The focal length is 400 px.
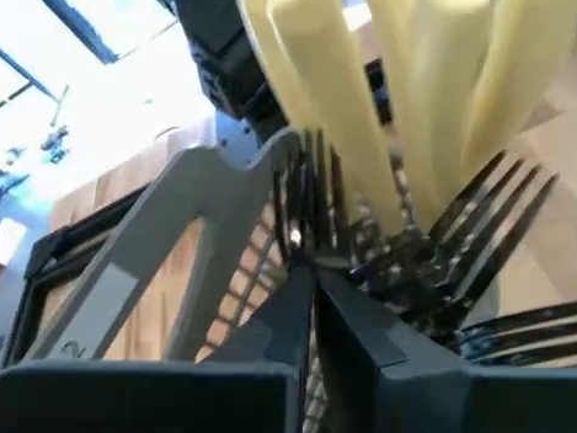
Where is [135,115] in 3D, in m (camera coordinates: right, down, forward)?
(-0.976, -0.648, 2.509)

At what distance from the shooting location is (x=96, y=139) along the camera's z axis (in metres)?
2.564

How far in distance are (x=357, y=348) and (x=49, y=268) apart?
0.516m

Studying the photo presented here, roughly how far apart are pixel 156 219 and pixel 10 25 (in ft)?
10.728

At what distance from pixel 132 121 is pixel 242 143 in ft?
7.612

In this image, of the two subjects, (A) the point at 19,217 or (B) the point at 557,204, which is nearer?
(B) the point at 557,204

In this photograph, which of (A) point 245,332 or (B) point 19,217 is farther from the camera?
(B) point 19,217

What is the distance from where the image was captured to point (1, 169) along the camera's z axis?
289.9 centimetres

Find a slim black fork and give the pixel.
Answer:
(299, 234)

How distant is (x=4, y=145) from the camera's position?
10.017 feet

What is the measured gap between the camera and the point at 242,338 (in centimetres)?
6.6

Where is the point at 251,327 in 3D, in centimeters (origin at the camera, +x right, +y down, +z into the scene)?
(-0.7, 1.9, 6.9)

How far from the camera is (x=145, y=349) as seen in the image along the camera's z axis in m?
0.366

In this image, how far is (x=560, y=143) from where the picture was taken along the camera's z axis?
306 millimetres

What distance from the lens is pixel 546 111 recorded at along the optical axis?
12.84 inches

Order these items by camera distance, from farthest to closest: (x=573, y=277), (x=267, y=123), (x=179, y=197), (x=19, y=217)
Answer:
(x=19, y=217) → (x=267, y=123) → (x=573, y=277) → (x=179, y=197)

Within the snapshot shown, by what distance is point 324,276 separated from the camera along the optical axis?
0.319 feet

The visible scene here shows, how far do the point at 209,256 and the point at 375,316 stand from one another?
8.3 cm
